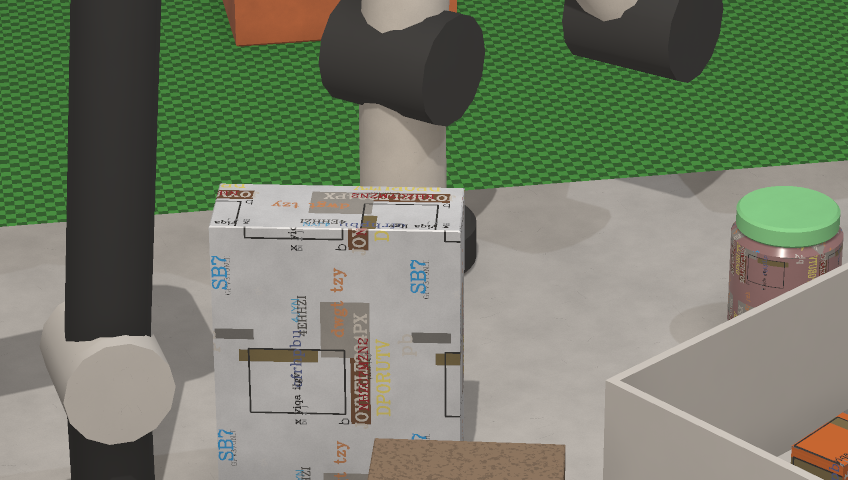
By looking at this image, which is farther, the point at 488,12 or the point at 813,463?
the point at 488,12

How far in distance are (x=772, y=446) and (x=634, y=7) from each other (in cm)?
37.6

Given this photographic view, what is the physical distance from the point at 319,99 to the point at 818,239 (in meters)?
2.436

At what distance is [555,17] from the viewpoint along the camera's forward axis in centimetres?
478.8

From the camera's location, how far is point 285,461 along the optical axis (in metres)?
1.970

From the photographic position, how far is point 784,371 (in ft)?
6.529

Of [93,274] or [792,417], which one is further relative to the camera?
[792,417]

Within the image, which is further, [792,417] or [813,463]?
[792,417]

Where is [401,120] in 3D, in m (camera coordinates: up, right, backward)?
(0.086, -0.016, -2.197)

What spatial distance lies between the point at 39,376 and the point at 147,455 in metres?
0.282

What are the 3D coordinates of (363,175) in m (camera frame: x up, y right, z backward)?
(0.047, -0.044, -2.238)

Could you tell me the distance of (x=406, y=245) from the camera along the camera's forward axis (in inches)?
74.64

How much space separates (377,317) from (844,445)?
300 millimetres

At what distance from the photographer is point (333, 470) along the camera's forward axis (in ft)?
6.466

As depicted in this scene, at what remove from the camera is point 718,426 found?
1959mm

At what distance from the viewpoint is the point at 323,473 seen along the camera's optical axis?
197.2cm

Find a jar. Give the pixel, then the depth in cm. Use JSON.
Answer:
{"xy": [780, 244], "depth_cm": 211.7}

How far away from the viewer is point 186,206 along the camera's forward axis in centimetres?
418.9
